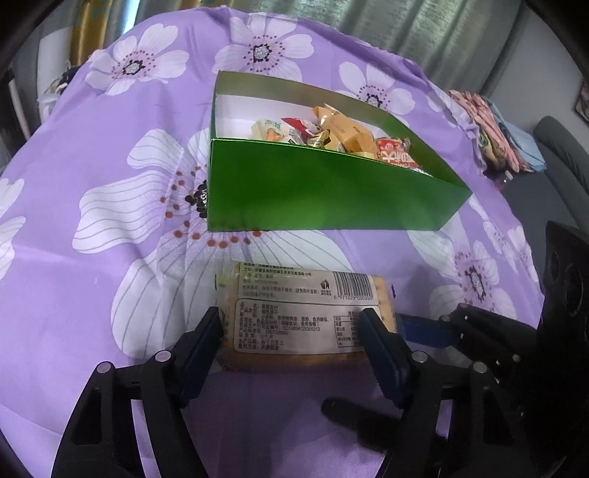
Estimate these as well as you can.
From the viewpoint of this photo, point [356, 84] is 432 mm away.
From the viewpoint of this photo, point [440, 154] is 494 mm away.
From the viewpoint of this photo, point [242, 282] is 117 mm away.
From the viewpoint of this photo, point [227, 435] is 77 mm away.
